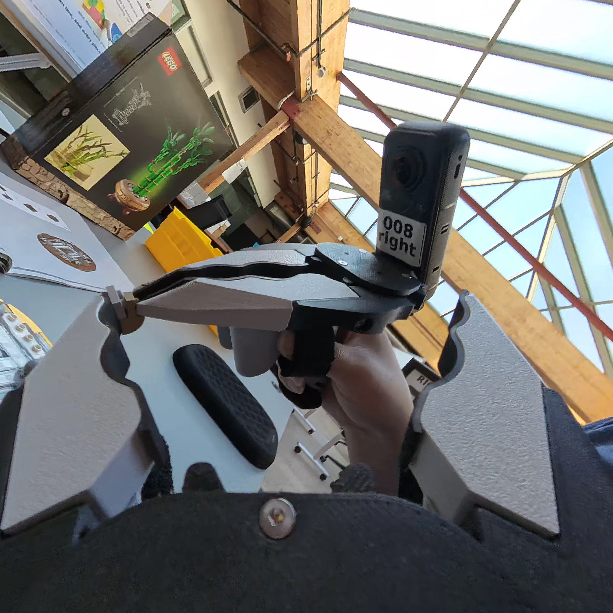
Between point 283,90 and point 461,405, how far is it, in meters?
5.971

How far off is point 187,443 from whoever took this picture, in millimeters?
268

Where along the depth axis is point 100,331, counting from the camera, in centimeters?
9.3

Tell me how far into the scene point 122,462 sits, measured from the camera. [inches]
2.4

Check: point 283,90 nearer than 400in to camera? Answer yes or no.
Yes.

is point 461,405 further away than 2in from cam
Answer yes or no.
Yes.

